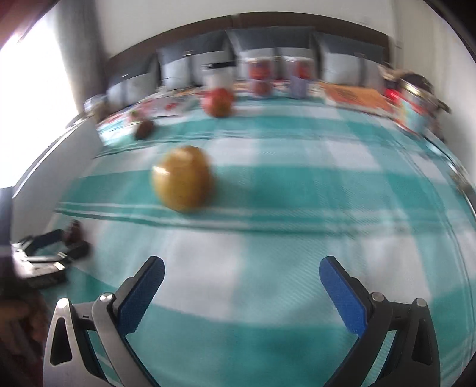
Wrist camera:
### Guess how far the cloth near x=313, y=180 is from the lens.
about 19.4 cm

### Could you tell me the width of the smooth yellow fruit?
about 5.8 cm

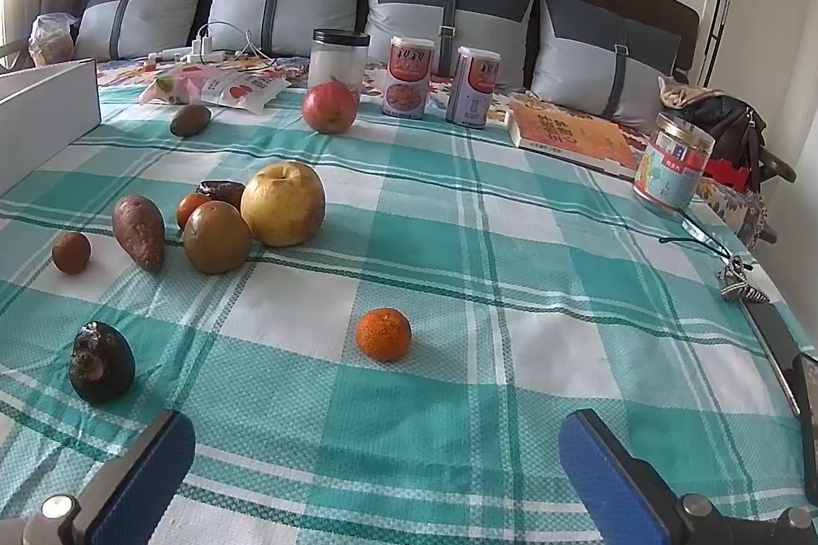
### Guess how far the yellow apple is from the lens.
about 29.2 cm

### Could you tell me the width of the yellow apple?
about 6.2 cm

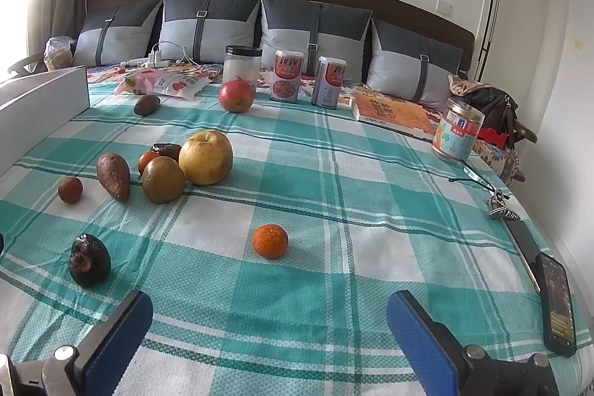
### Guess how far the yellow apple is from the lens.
about 29.2 cm

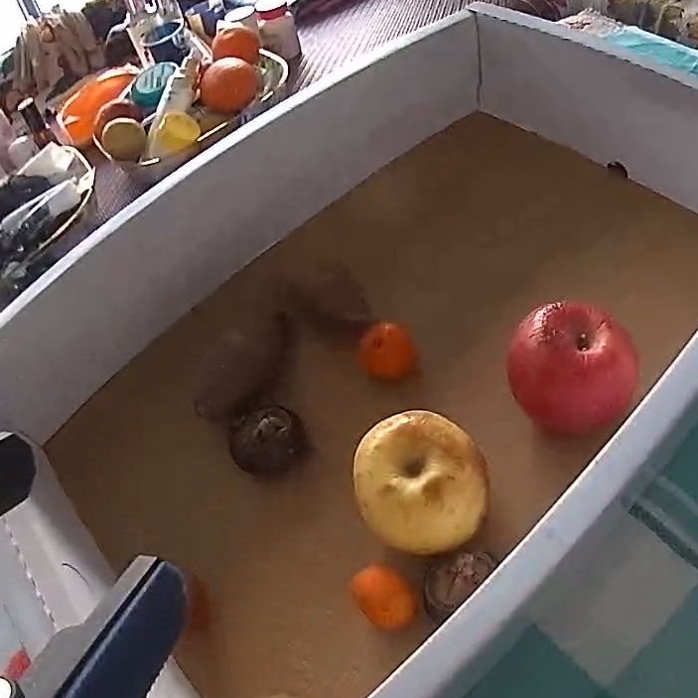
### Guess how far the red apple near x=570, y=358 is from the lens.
about 28.6 cm

